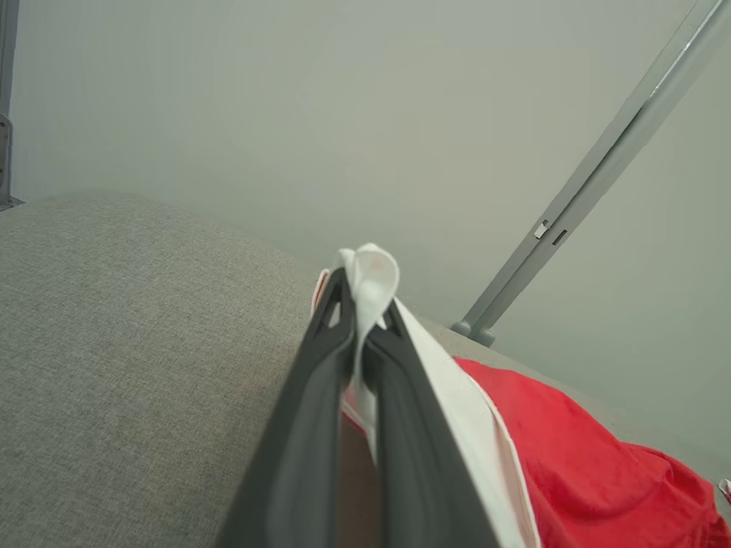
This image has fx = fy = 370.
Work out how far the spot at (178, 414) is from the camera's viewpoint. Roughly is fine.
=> about 20 centimetres
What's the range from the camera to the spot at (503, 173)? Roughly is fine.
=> about 64 centimetres
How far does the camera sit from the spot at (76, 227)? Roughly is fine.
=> about 29 centimetres
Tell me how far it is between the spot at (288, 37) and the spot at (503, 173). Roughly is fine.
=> about 40 centimetres
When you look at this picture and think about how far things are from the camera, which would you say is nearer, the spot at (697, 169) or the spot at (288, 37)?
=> the spot at (288, 37)
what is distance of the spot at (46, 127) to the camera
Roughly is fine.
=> about 59 centimetres
